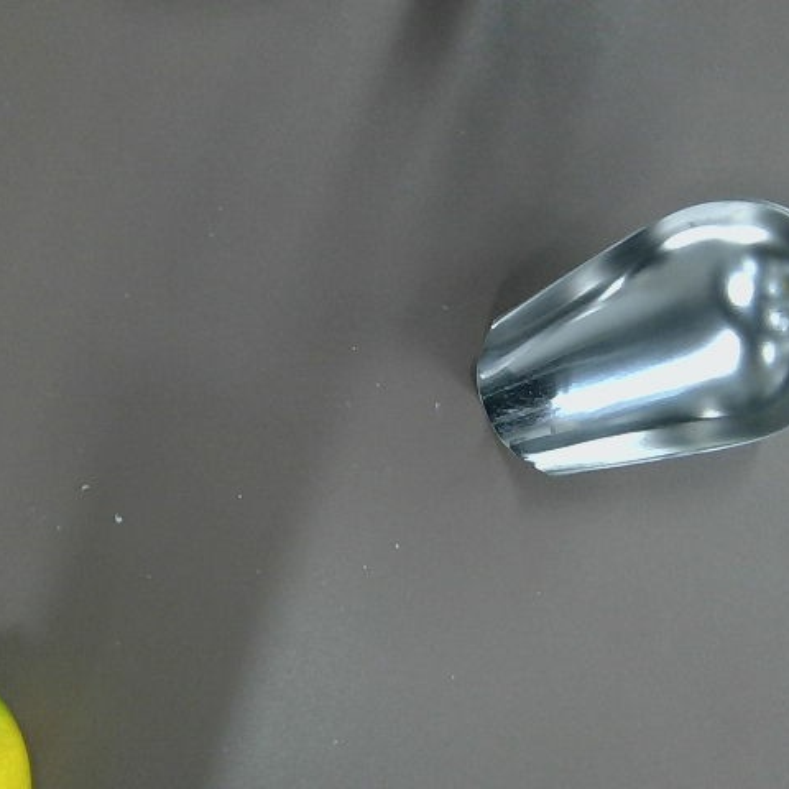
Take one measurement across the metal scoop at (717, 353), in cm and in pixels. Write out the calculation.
Actual size ≈ 10.2 cm
Endpoints: (688, 207), (736, 445)
Size in pixels = √((736 − 688)² + (445 − 207)²) = 243 px
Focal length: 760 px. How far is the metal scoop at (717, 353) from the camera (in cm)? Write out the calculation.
Depth = focal length × actual size ÷ size in pixels = 760 × 10.2 ÷ 243 = 31.9 cm
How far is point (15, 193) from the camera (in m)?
0.32
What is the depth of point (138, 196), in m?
0.32
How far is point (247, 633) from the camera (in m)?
0.32
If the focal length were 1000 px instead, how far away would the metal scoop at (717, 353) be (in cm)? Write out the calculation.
Depth = focal length × actual size ÷ size in pixels = 1000 × 10.2 ÷ 243 = 42.0 cm
